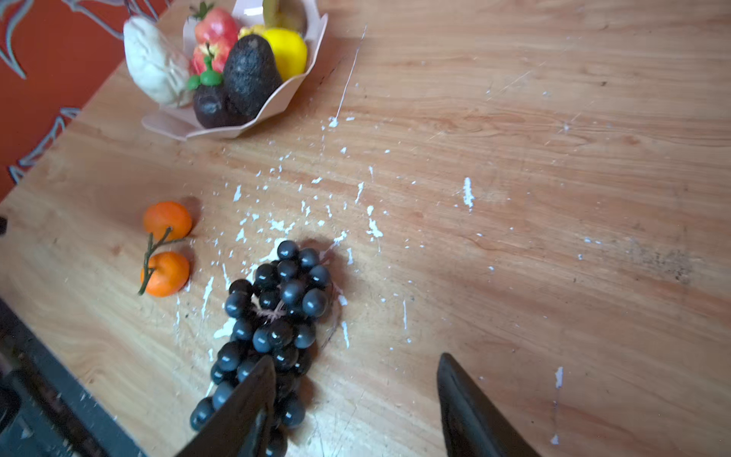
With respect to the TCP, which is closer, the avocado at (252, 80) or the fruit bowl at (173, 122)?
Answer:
avocado
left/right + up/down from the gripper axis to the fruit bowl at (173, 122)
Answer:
23.4 cm left / 4.9 cm up
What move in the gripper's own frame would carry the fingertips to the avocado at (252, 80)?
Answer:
10.5 cm left / 9.3 cm up / 21.9 cm forward
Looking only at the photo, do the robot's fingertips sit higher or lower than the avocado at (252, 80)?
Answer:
lower
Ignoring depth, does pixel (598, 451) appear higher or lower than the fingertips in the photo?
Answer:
lower
